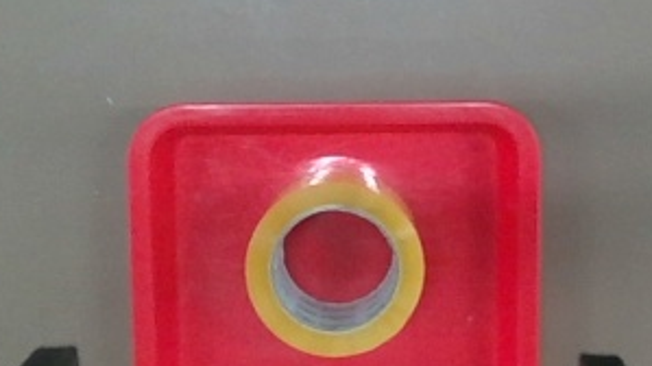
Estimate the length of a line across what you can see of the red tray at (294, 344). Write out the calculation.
Real size ≈ 26.5 cm
Edges: (136, 344), (537, 344)
Size in the image = 537 - 136 = 401 px
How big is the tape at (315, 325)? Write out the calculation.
Real size ≈ 11.5 cm
Edges: (271, 328), (405, 202)
Size in the image = √((405 - 271)² + (328 - 202)²) = 184 px
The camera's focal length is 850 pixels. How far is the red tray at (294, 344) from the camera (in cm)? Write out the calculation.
Distance from the camera = focal length × real size / size in the image = 850 × 26.5 / 401 = 56.2 cm
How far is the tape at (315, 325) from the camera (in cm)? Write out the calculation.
Distance from the camera = focal length × real size / size in the image = 850 × 11.5 / 184 = 53.1 cm
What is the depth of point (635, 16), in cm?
57.5
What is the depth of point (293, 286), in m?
0.569
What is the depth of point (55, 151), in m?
0.568
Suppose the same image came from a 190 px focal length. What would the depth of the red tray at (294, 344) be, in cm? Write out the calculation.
Distance from the camera = focal length × real size / size in the image = 190 × 26.5 / 401 = 12.6 cm
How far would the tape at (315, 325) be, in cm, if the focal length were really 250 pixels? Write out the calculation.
Distance from the camera = focal length × real size / size in the image = 250 × 11.5 / 184 = 15.6 cm
